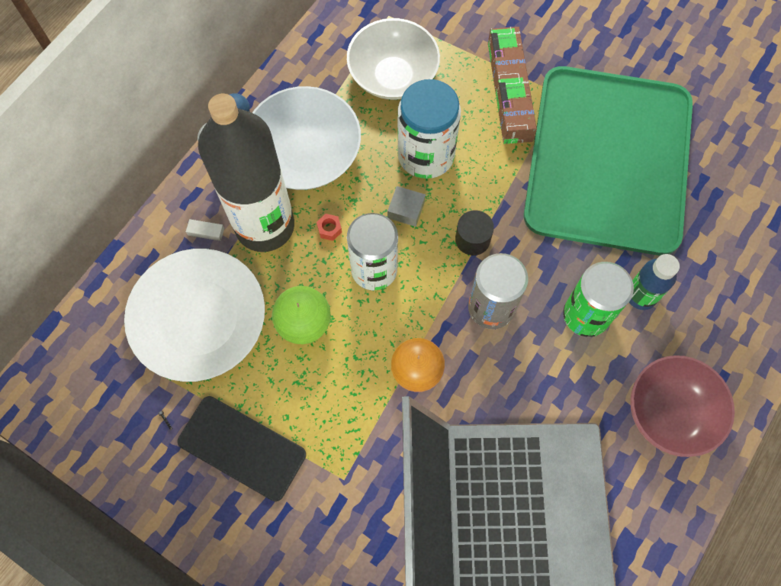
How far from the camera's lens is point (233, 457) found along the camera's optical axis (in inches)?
41.60

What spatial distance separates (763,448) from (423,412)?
1.218 meters

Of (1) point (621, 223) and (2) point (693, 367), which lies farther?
(1) point (621, 223)

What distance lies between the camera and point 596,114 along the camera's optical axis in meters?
1.236

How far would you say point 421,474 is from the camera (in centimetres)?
91.3

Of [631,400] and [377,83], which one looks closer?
[631,400]

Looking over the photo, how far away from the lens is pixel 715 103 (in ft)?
4.088

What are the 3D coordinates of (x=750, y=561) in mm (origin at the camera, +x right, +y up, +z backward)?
(781, -582, -1758)

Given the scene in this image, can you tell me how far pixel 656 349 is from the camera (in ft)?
3.652

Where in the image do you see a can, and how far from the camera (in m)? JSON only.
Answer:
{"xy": [598, 299], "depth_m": 1.009}

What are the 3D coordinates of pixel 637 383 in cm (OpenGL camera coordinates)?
(32.3, -11.8, -105.8)

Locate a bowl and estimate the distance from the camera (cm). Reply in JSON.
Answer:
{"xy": [682, 406], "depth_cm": 108.2}

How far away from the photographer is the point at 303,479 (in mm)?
1055

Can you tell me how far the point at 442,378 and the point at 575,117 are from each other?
458 mm

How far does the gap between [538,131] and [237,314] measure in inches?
20.53

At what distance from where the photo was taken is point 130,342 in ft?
3.590

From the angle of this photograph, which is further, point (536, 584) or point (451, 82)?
point (451, 82)

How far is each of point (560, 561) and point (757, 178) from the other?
24.96 inches

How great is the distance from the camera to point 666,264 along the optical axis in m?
1.034
